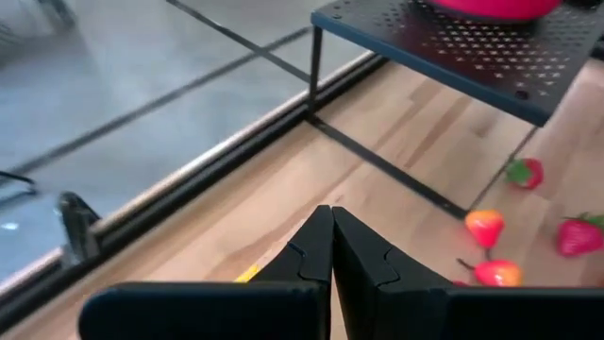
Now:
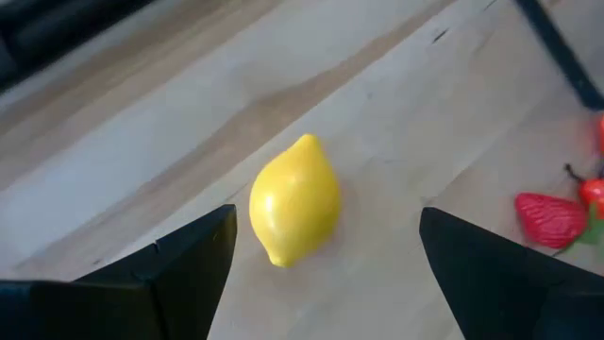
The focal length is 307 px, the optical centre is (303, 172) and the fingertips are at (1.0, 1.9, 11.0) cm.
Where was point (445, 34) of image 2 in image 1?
[342, 197]
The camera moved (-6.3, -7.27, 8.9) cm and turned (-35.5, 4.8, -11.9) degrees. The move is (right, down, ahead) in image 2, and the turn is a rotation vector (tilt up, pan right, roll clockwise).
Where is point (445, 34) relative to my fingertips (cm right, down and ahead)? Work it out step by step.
Match in image 1: (342, 197)
Lens distortion: small
With the camera's turn undone = (342, 197) rotated by (35.5, -4.8, 11.9) degrees = (335, -3)
Parallax in x = 335 - 445 = -110 px
Pixels from centre = 335 - 303 = 32 px
Depth = (focal length * move right - pixels from centre * move ahead) / parallax = (307 * (-6.3) - 32 * 8.9) / (-110) = (-1934.1 - 284.8) / (-110) = -2218.9 / (-110) = 20.2 cm
Right of the camera: about 9.5 cm
Down from the camera: about -9.2 cm
Offset = (right, down, depth) - fingertips = (9.5, -9.2, 20.2) - (1.0, 1.9, 11.0) = (8.5, -11.1, 9.2) cm
Would closing now pinch that exact spot? no
